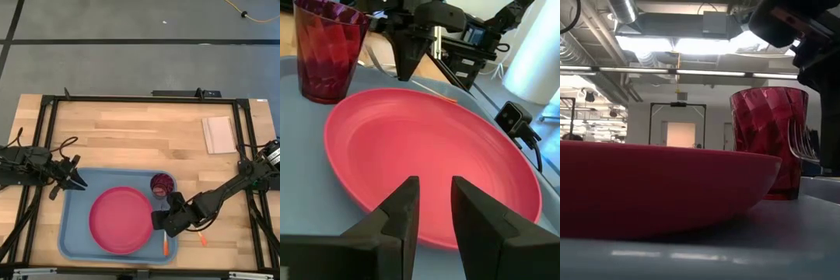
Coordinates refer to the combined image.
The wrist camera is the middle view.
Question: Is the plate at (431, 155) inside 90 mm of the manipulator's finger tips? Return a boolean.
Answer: false

